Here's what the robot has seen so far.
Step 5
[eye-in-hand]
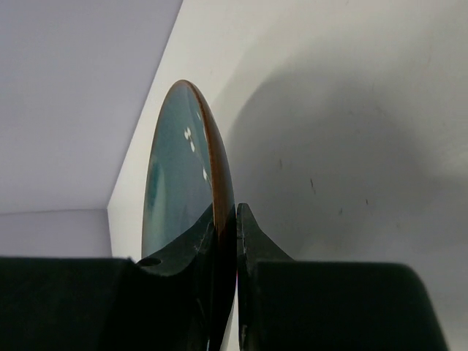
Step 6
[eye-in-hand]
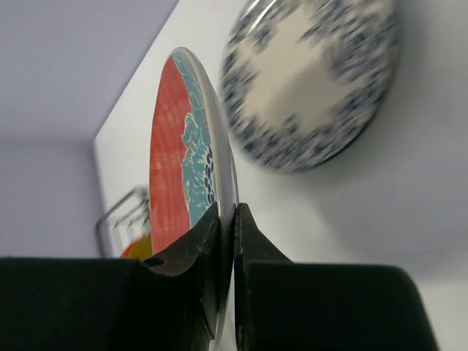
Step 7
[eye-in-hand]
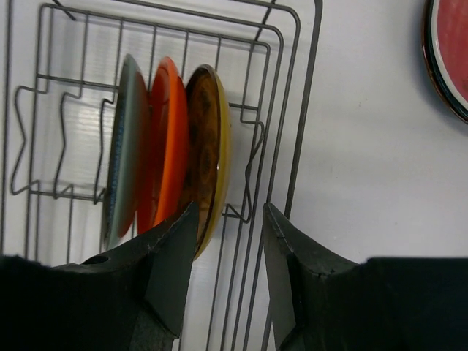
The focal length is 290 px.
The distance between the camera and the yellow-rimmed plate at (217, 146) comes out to 173 mm.
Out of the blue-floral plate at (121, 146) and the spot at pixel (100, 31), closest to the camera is the blue-floral plate at (121, 146).
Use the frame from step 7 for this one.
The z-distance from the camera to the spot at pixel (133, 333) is 69 mm.
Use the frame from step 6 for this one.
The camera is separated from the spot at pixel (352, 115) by 260 mm.
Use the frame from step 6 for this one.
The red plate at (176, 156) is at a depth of 262 mm.
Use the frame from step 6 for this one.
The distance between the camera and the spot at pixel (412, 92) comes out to 246 mm.
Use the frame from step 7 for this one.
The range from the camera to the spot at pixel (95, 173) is 287 mm.
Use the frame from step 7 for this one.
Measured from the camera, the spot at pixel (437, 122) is 310 mm away.
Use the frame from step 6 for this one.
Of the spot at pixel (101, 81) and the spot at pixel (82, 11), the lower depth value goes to the spot at pixel (82, 11).
